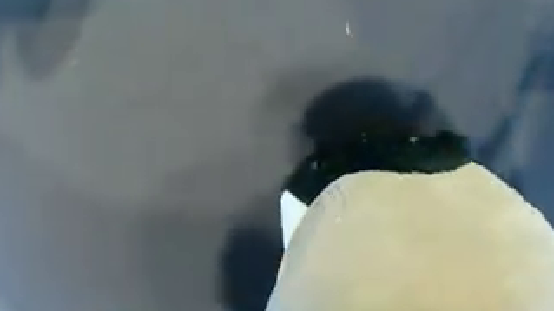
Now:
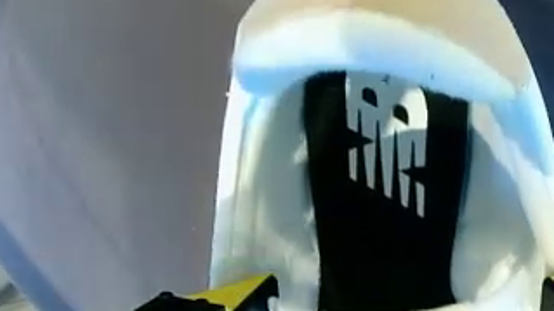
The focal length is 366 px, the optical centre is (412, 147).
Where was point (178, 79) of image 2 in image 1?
[113, 297]
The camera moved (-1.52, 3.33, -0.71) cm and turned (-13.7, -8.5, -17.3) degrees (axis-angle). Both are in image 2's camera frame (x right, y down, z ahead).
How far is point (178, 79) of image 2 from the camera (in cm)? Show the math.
Match in image 1: (113, 297)
Lens distortion: too large to triangulate
Depth by eye ≈ 16.5 cm
